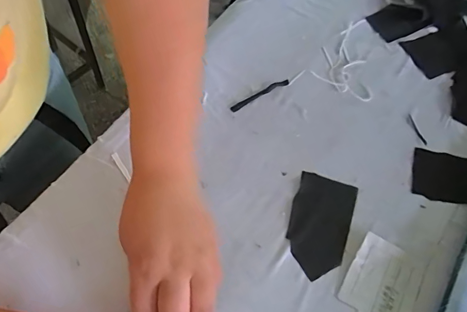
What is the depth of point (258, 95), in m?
0.404
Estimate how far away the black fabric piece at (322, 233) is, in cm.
35.0
